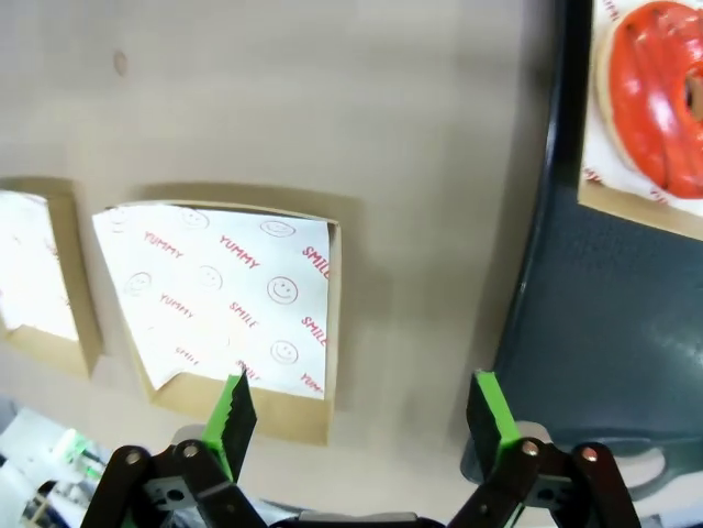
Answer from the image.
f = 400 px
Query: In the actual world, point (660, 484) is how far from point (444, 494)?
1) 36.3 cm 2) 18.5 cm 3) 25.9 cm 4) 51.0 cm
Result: 2)
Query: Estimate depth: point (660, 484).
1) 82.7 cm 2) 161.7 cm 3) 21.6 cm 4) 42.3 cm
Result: 3)
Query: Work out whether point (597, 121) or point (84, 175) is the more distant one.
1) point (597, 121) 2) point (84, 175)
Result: 2)
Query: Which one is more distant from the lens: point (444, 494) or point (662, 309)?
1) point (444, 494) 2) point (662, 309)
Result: 1)
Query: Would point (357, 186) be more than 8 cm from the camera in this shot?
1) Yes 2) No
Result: 1)
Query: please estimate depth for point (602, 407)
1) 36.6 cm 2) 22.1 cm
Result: 2)
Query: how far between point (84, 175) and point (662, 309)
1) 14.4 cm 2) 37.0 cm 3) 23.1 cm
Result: 2)
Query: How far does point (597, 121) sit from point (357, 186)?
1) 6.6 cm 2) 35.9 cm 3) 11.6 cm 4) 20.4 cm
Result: 3)
